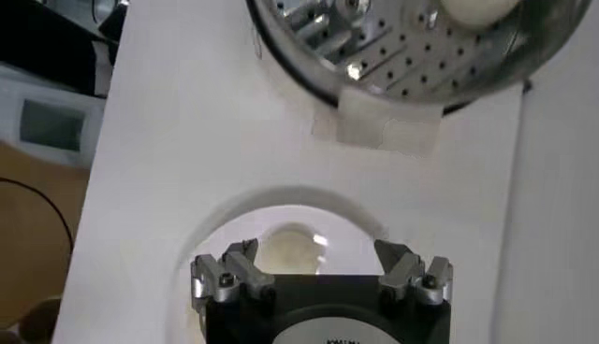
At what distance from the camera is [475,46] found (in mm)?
308

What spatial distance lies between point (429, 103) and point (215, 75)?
0.308 meters

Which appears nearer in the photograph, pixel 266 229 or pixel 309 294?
pixel 309 294

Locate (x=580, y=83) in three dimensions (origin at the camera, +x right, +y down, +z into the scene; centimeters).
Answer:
(44.0, -14.2, 48.2)

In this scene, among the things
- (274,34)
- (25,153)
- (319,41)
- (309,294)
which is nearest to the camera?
(309,294)

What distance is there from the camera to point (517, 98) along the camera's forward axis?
1.550ft

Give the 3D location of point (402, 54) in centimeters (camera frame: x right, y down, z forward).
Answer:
(9.9, -11.7, 30.2)

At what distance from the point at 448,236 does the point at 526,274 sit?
13.5 centimetres

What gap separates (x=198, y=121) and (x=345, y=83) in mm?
260

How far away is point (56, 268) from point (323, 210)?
1.105 metres

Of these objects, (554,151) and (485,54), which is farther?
(554,151)

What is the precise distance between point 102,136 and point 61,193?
2.579ft

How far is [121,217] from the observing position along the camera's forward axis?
0.407m

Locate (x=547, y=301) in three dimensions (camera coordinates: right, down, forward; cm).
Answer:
(36.6, 19.2, 45.5)

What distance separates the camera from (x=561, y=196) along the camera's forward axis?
472 millimetres

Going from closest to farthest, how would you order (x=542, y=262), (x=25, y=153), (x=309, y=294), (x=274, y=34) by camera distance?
(x=309, y=294) → (x=274, y=34) → (x=542, y=262) → (x=25, y=153)

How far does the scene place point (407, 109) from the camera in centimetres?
23.6

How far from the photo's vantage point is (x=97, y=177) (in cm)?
40.7

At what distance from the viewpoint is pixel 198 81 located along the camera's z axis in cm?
42.7

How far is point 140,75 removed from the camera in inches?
16.57

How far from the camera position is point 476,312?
45.2 centimetres

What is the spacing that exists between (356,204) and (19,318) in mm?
1262

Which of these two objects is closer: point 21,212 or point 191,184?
point 191,184
